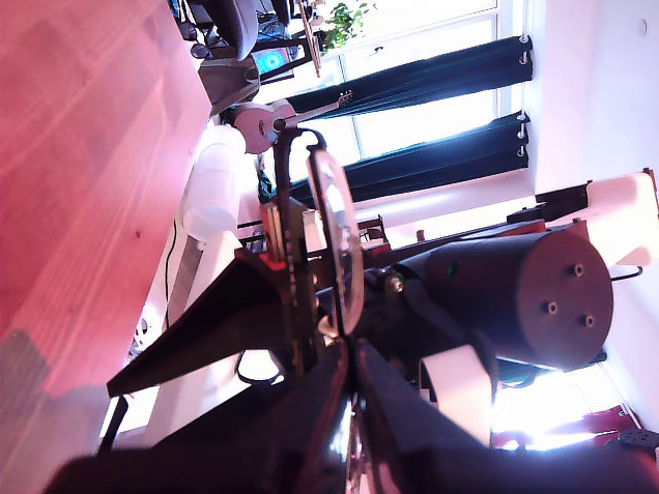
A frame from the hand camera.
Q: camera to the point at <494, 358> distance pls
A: 194 millimeters
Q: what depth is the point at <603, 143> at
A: 3207 millimeters
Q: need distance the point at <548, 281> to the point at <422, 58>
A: 4140 millimeters
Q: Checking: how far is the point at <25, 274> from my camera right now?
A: 242 millimeters
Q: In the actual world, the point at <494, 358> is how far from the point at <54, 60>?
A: 317 millimeters
